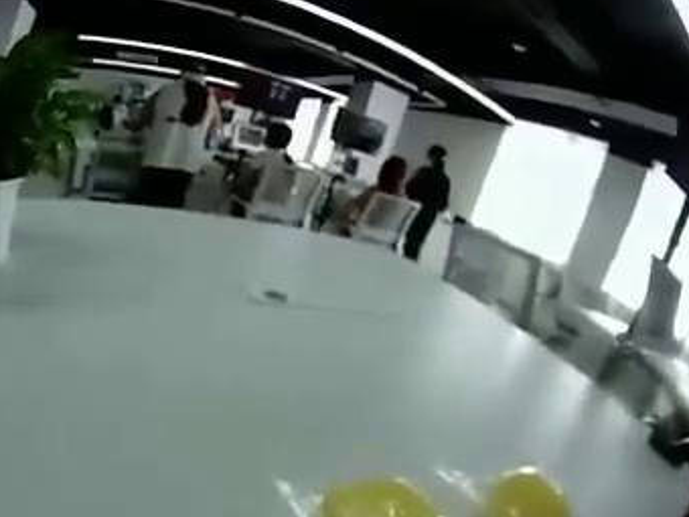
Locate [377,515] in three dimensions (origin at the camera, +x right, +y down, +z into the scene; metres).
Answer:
(0.022, 0.149, 0.219)

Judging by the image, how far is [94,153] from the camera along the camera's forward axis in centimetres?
273.3

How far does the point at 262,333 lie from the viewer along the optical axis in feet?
1.664

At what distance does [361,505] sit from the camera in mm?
224

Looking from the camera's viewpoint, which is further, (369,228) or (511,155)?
(511,155)

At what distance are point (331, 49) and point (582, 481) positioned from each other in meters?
5.882

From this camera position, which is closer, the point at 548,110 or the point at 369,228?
the point at 369,228

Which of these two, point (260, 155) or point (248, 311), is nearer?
point (248, 311)

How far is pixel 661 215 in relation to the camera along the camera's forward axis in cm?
385.6

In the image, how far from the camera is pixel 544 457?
432mm

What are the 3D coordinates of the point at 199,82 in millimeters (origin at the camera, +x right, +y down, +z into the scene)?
(-866, -1168, 2464)

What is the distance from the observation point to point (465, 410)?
482 mm

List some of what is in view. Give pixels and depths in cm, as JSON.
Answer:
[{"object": "rounder block", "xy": [527, 511], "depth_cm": 26.5}, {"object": "white round table", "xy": [47, 406], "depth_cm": 25.5}]

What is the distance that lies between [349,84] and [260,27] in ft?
6.522

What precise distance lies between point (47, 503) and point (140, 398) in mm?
135

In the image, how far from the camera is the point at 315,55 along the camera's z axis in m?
6.349

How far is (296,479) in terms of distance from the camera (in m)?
0.281

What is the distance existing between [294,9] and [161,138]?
9.901 ft
